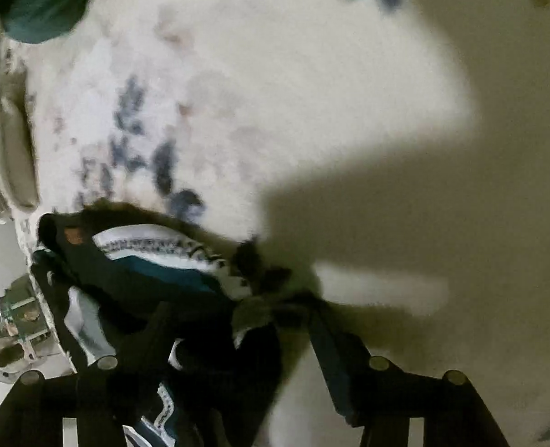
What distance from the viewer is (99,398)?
49 millimetres

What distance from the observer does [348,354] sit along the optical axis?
0.261 ft

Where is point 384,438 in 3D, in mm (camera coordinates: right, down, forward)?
(26, 48, 46)

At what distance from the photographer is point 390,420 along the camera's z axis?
0.168ft

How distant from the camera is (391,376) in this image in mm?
67

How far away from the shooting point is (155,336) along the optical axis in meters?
0.084

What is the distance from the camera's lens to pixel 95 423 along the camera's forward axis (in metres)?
0.041

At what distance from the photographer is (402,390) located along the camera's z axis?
0.061 meters

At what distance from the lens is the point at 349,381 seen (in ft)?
0.219

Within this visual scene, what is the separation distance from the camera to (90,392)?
0.051 metres
